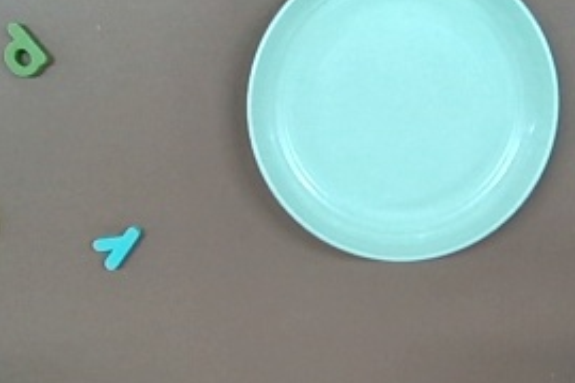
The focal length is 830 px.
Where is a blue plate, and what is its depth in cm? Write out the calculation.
Pixel: (405, 84)
Endpoints: (248, 105), (559, 105)
Apparent size = 559 - 248 = 311 px
Real size: about 19.8 cm
Distance from the camera = focal length * real size / apparent size = 830 * 19.8 / 311 = 52.8 cm
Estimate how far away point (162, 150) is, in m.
0.556
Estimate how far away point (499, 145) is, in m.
0.548
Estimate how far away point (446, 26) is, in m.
0.534
